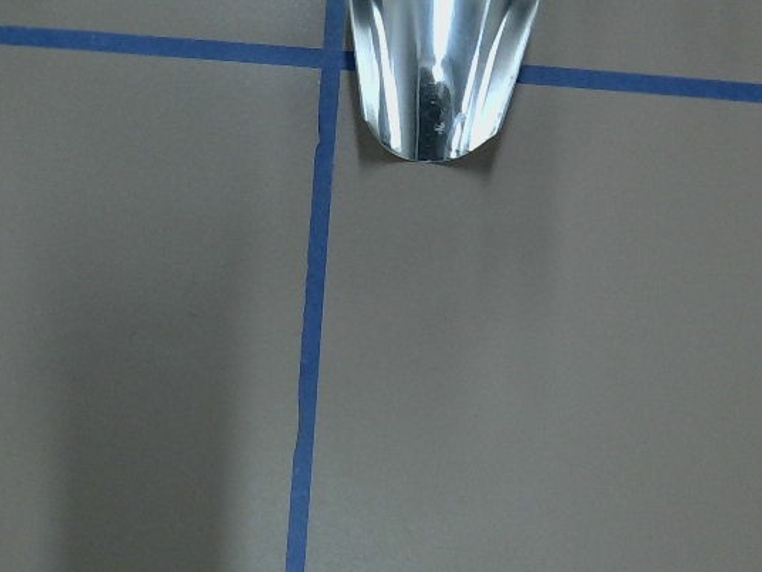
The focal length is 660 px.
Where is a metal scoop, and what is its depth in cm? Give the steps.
Position in the image: (441, 39)
Edge pixels: (357, 68), (518, 68)
Apparent span = 518 - 357 = 161 px
Physical span ≈ 7.8 cm
Distance = focal length * physical span / apparent span = 660 * 7.8 / 161 = 32.0 cm
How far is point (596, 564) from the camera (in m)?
0.350
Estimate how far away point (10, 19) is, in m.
0.338
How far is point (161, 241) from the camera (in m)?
0.342
